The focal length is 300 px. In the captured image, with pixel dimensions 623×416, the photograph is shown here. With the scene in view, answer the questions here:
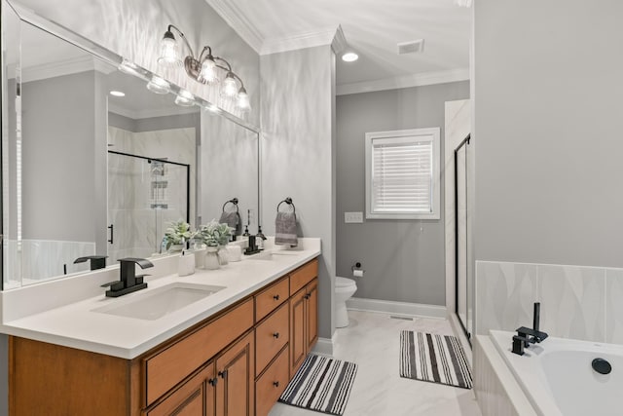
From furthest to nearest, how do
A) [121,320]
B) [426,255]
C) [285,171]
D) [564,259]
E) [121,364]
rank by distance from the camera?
[426,255], [285,171], [564,259], [121,320], [121,364]

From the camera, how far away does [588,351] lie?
156 cm

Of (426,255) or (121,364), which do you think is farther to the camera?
(426,255)

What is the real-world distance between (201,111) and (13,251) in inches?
51.6

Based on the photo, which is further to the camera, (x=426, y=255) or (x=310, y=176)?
(x=426, y=255)

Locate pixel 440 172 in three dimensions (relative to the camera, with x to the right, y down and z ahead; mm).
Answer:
(1431, -389, 3355)

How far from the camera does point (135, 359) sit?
0.87 meters

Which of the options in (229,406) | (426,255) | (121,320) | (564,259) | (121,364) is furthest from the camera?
(426,255)

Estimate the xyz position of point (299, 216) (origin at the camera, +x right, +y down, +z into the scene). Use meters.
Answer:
(-0.11, 0.08, 2.64)

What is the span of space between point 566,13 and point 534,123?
64cm

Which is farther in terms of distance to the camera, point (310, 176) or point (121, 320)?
point (310, 176)

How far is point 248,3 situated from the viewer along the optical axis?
7.27 feet

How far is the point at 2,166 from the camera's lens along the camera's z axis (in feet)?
3.39

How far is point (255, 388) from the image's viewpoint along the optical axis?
1494mm

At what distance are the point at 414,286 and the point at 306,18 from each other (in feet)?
9.43

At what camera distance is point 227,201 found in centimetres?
231

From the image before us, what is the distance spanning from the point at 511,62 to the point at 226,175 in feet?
6.60

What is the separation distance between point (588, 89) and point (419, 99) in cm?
184

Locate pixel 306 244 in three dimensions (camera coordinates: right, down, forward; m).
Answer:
(-0.05, 0.31, 2.60)

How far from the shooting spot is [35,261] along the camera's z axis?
113 cm

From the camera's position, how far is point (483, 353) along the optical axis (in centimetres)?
171

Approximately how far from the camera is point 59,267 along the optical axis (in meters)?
1.21

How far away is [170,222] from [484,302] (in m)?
1.96
